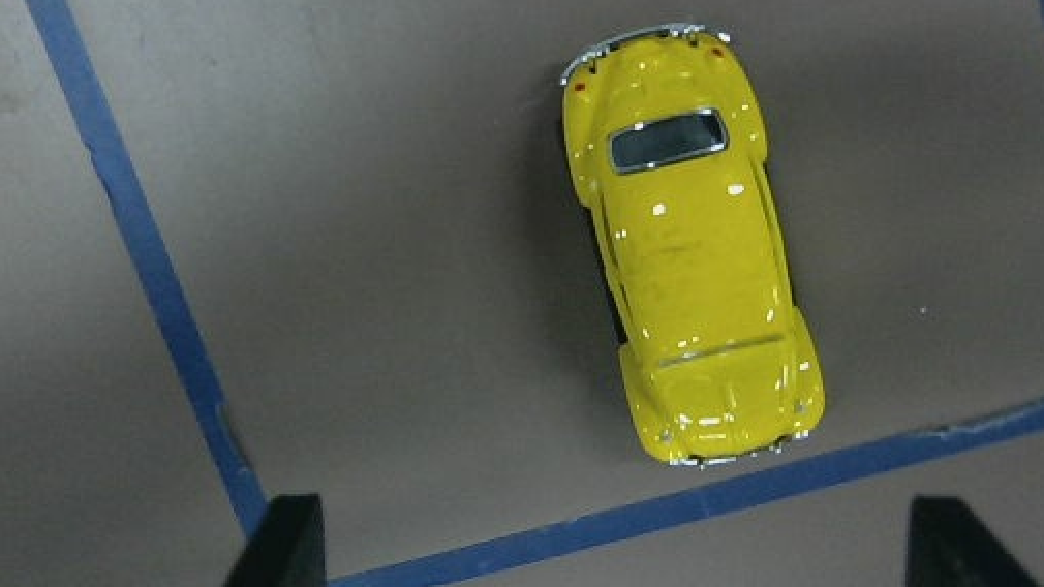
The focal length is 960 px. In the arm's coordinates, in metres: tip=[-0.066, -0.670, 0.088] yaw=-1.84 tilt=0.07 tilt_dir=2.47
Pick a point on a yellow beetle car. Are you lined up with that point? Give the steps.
Yellow beetle car: at (662, 116)
Spot straight below the gripper: (592, 326)
Gap right in the picture ~ 0.016 m
Gap up in the picture ~ 0.060 m
Picture right, in the arm's axes = (cos(yaw), sin(yaw)) = (cos(-1.84), sin(-1.84)) = (-0.266, -0.964)
Picture up, in the arm's axes = (-sin(yaw), cos(yaw)) = (0.964, -0.266)
Move = gap right * picture right + gap up * picture up = 0.016 * (-0.266, -0.964) + 0.060 * (0.964, -0.266) = (0.054, -0.031) m
Goal = tip + move = (-0.066, -0.670) + (0.054, -0.031) = (-0.012, -0.701) m
Distance to move = sqrt(0.054**2 + (-0.031)**2) = 0.062 m
Lined up (within 0.02 m)? 0.062 >= 0.02, so no
